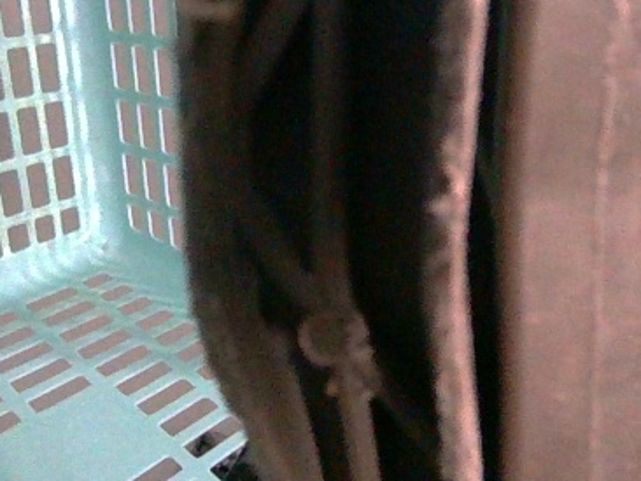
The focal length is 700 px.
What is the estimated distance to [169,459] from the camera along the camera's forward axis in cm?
25.6

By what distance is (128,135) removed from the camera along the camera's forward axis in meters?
0.340

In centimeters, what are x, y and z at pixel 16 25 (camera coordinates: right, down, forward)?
(-13.3, -9.4, 30.2)

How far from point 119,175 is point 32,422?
130mm

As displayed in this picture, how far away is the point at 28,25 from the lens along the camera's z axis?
1.004 ft

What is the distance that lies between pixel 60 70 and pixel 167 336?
13.3 cm

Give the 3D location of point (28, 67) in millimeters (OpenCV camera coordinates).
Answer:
(-131, -78, 312)

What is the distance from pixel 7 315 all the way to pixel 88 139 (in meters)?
0.092

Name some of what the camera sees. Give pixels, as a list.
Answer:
- brown handle (303,217)

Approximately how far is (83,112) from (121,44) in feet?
0.132

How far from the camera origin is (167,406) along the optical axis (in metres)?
0.279

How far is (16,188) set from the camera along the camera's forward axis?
326mm

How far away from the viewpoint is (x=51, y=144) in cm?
33.2

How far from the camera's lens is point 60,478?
24.9 centimetres

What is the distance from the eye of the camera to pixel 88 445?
0.262m
